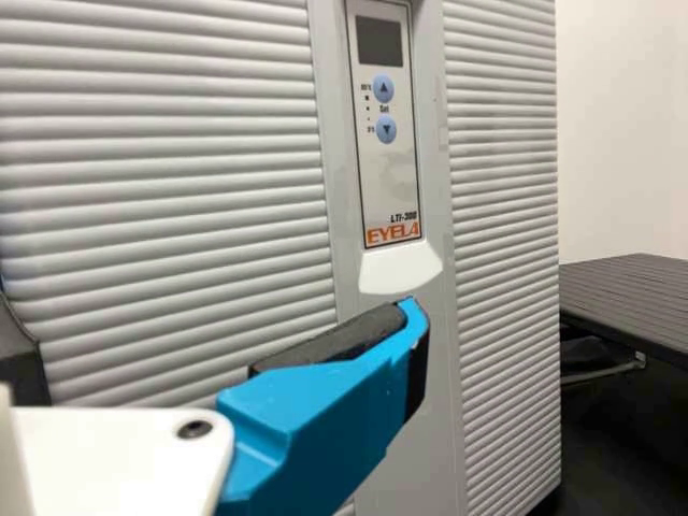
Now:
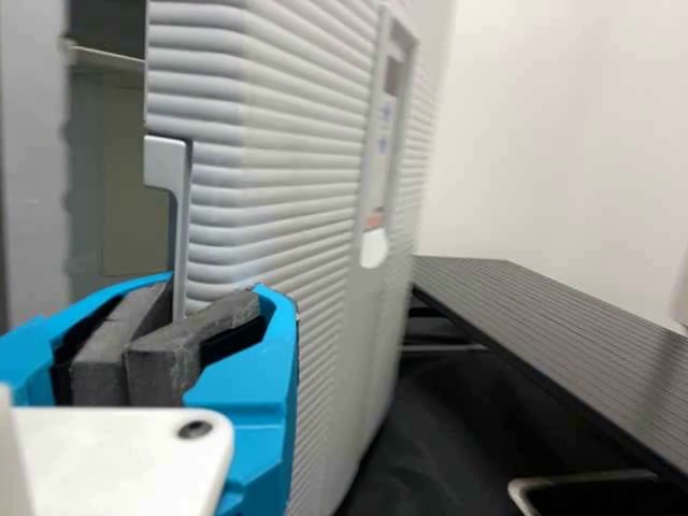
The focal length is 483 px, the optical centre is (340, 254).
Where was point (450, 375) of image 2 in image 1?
[621, 413]
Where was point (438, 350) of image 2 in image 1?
[588, 381]
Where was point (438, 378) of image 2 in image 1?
[606, 420]
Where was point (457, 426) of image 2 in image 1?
[663, 487]
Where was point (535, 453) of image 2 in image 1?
out of view
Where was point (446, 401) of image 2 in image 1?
[632, 452]
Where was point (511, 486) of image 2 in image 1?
out of view
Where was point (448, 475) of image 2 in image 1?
out of view
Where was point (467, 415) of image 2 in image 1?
[669, 468]
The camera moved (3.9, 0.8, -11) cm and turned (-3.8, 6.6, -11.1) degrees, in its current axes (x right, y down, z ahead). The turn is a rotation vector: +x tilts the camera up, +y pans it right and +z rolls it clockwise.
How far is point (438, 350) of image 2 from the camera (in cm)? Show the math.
In image 1: (588, 381)
Lens distortion: small
With the camera's turn undone = (588, 381) rotated by (3.8, -6.6, 11.1) degrees = (494, 379)
Parallax in x = 494 − 438 = 56 px
Pixels from centre = 494 − 340 = 154 px
Depth = (focal length × move right − pixels from centre × move ahead) ÷ parallax = (483 × 3.9 − 154 × (-11)) ÷ 56 = (1883.7 − (-1694)) ÷ 56 = 3577.7 ÷ 56 = 63.9 cm
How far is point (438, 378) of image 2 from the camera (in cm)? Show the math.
In image 1: (606, 420)
Lens distortion: small
With the camera's turn undone = (606, 420) rotated by (3.8, -6.6, 11.1) degrees = (502, 417)
Parallax in x = 502 − 438 = 64 px
Pixels from centre = 502 − 340 = 162 px
Depth = (focal length × move right − pixels from centre × move ahead) ÷ parallax = (483 × 3.9 − 162 × (-11)) ÷ 64 = (1883.7 − (-1782)) ÷ 64 = 3665.7 ÷ 64 = 57.3 cm
